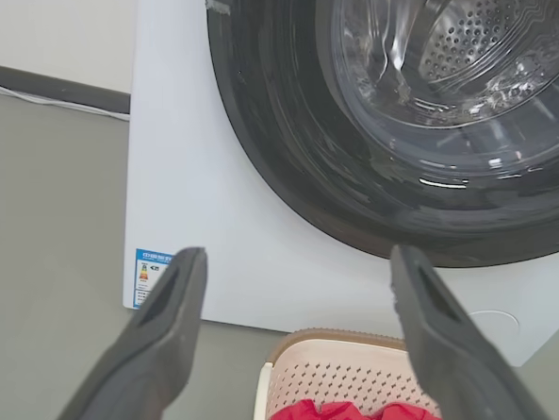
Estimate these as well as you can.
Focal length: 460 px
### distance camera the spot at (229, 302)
66.0 centimetres

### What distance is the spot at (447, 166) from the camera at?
50.6 centimetres

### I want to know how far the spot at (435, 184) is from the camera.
50.7 centimetres

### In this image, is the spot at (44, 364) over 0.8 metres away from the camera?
no

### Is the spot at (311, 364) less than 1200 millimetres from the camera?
yes

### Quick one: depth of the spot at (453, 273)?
57.9 centimetres

